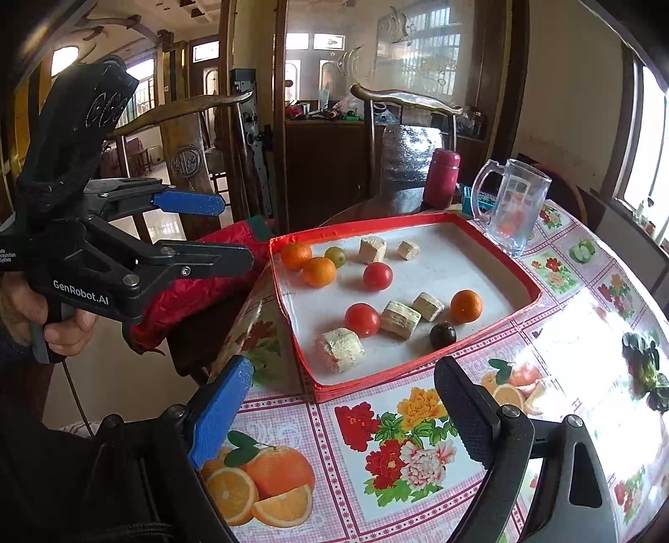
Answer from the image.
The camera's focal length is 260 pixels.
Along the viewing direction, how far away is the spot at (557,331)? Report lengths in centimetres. I'd say 24.7 centimetres.
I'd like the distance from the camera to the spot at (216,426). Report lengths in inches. I'd estimate 2.9 inches.
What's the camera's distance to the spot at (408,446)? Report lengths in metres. 0.164 metres from the camera.
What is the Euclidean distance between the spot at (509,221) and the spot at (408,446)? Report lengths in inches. They're about 14.0 inches apart.
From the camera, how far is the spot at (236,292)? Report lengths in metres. About 0.620 metres.
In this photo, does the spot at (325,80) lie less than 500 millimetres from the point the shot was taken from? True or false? false
